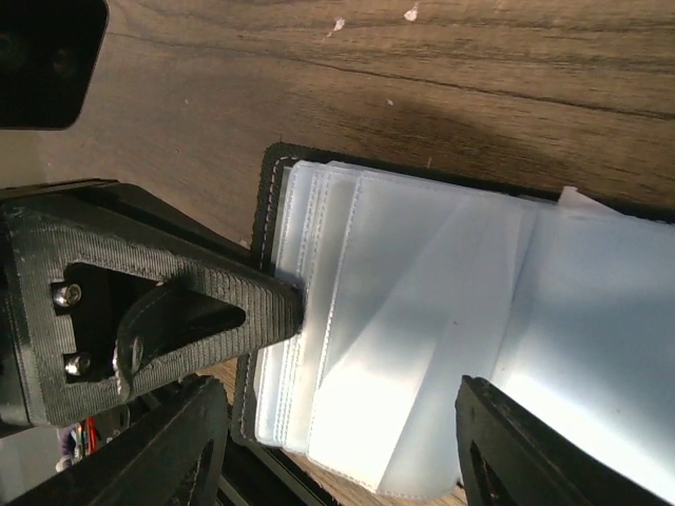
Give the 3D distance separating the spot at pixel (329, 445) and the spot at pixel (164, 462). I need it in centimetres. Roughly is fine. ~7 cm
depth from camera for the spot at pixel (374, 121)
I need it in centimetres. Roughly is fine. I'd say 16 cm.
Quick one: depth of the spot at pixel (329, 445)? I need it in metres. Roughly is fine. Close to 0.13 m.
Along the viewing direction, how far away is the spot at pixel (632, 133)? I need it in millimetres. 108 mm from the camera.
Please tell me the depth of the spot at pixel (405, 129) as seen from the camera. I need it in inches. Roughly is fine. 6 in.
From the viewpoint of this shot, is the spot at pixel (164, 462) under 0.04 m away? no
